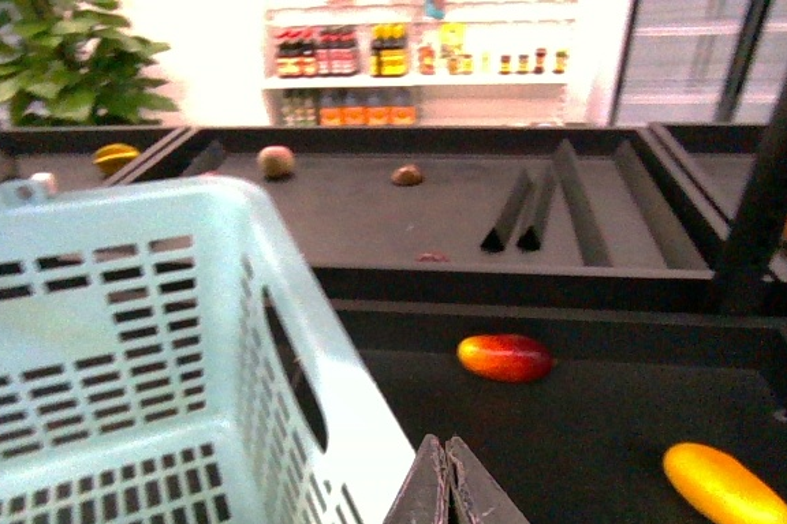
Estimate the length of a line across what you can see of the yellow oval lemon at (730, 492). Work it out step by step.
True span ≈ 6.1 cm
Endpoints: (709, 518), (748, 471)
Span in the image = sqrt((748 - 709)^2 + (518 - 471)^2) = 61 px
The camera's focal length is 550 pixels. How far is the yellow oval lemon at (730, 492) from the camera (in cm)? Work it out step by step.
Depth = focal length * true span / span in the image = 550 * 6.1 / 61 = 55.0 cm
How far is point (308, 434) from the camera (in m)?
0.281
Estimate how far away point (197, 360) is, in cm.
38.3
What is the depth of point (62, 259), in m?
0.348
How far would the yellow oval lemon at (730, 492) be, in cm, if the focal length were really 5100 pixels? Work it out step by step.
Depth = focal length * true span / span in the image = 5100 * 6.1 / 61 = 510.0 cm
